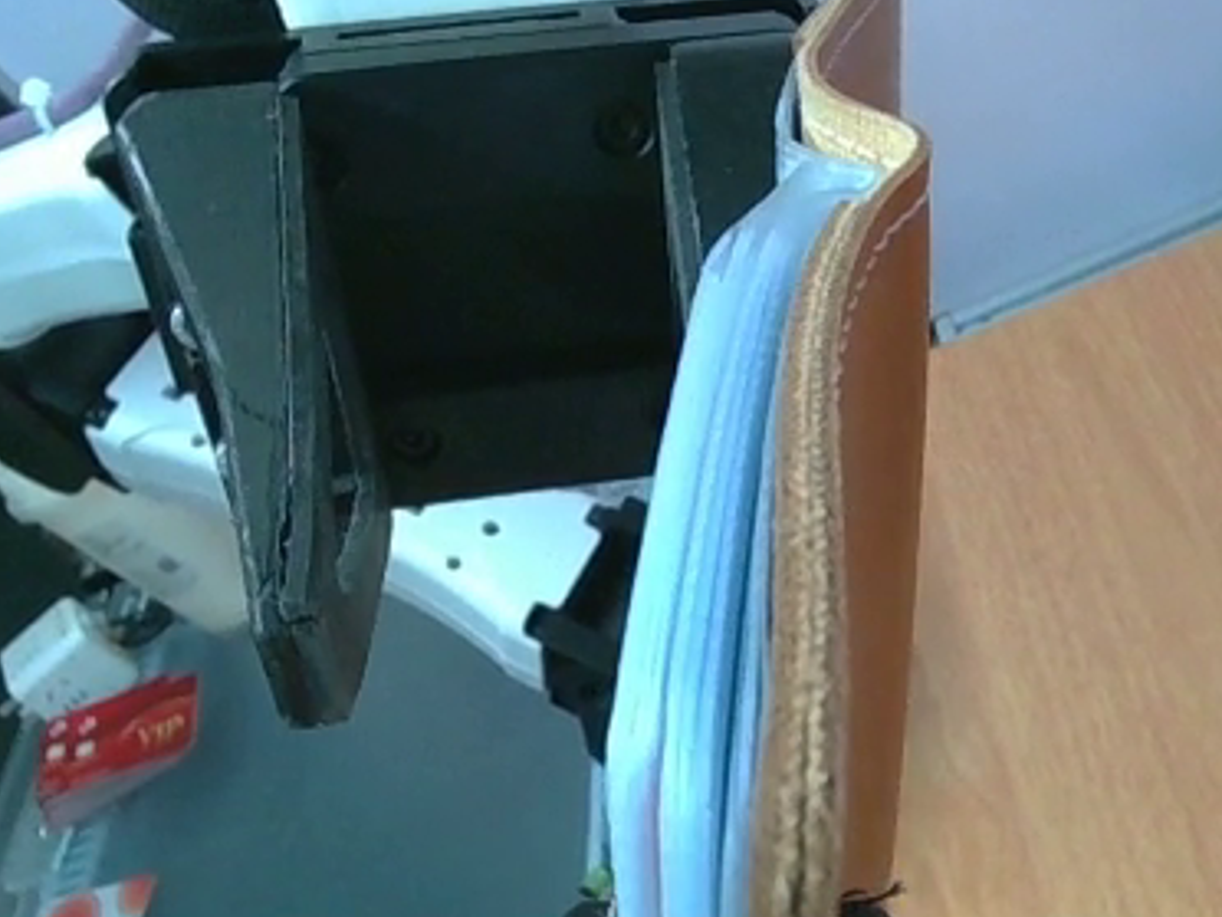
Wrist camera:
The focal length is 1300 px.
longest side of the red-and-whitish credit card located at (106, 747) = 10.9 cm
